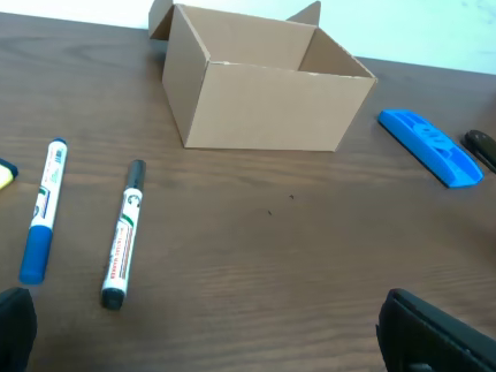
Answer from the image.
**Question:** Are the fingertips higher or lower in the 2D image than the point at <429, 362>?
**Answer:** higher

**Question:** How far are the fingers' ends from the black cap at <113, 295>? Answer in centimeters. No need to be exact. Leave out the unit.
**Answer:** 16

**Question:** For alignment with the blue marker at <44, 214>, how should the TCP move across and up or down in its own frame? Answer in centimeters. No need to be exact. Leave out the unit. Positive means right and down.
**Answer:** (-11, 7)

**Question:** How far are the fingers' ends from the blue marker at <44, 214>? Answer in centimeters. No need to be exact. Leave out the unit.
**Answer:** 21

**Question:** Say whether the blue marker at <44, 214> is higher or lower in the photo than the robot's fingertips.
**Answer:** higher

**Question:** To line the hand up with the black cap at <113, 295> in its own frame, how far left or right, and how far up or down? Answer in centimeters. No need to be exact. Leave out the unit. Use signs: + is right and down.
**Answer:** (-6, 10)

